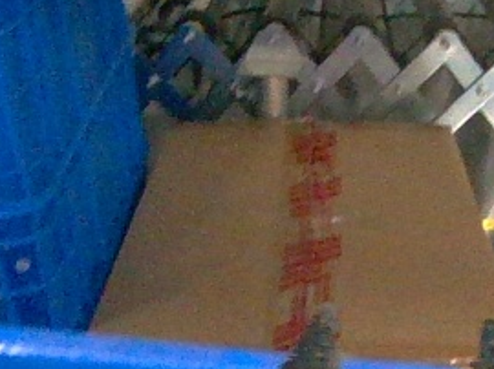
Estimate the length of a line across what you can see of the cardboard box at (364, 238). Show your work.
Physical size ~ 37.6 cm
Opposite edges: (133, 220), (491, 249)
Size in the image = sqrt((491 - 133)**2 + (249 - 220)**2) = 359 px
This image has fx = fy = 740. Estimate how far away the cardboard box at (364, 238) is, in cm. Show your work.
Distance = focal length * physical size / size in the image = 740 * 37.6 / 359 = 77.5 cm
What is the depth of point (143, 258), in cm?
72.4
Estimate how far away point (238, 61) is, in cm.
97.9
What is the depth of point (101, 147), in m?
0.709
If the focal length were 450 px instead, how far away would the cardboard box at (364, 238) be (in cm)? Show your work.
Distance = focal length * physical size / size in the image = 450 * 37.6 / 359 = 47.1 cm
